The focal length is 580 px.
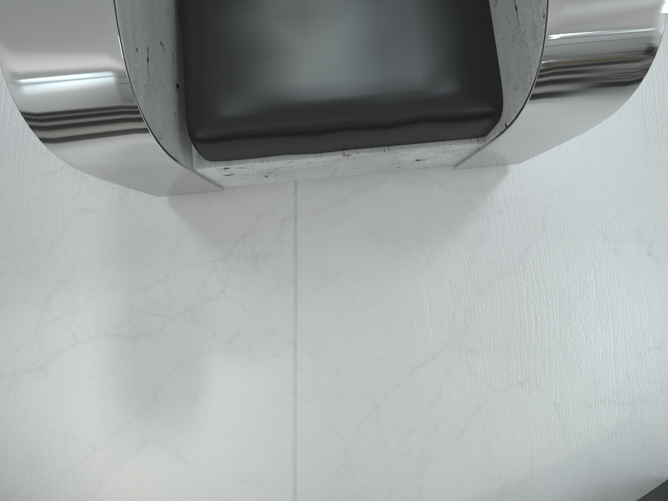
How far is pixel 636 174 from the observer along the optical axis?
1.34m

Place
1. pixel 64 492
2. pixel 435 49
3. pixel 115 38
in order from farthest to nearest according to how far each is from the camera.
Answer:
pixel 64 492 → pixel 435 49 → pixel 115 38

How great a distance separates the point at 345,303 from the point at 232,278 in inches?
10.5

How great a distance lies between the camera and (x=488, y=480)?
1316 millimetres

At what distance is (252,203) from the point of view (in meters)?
1.33

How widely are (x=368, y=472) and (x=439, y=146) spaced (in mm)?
765

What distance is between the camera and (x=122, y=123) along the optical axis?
0.77 meters

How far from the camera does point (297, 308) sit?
52.2 inches

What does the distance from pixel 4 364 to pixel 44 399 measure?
121 mm

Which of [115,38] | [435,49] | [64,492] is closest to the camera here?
[115,38]

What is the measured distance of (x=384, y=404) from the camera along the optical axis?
1.32 m

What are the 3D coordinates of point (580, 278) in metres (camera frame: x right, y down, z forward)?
(0.57, 0.11, 1.33)

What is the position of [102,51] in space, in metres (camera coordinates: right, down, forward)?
(-0.28, -0.22, 0.70)

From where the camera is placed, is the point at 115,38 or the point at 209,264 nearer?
the point at 115,38

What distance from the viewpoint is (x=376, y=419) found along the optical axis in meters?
1.32

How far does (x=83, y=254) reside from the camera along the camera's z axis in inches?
52.4

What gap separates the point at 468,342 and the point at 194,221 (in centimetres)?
69

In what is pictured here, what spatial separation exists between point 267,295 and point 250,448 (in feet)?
1.14

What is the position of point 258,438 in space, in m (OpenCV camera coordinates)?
(-0.17, 0.47, 1.32)

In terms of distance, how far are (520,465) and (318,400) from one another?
0.48m

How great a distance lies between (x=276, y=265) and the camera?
1330mm

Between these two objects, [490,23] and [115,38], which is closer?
[115,38]

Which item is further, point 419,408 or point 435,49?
point 419,408
